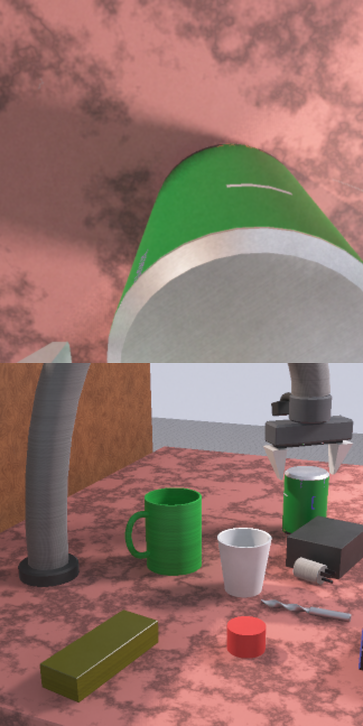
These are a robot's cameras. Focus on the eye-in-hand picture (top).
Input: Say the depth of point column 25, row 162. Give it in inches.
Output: 7.8 inches
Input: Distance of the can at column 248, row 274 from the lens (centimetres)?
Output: 8.7 centimetres
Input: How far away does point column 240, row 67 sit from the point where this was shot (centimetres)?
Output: 18.0 centimetres
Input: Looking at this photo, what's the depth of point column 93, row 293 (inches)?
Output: 8.6 inches
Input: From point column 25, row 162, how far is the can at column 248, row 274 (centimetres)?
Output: 14.7 centimetres
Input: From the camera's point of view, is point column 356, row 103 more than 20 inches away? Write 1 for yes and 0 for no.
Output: 0
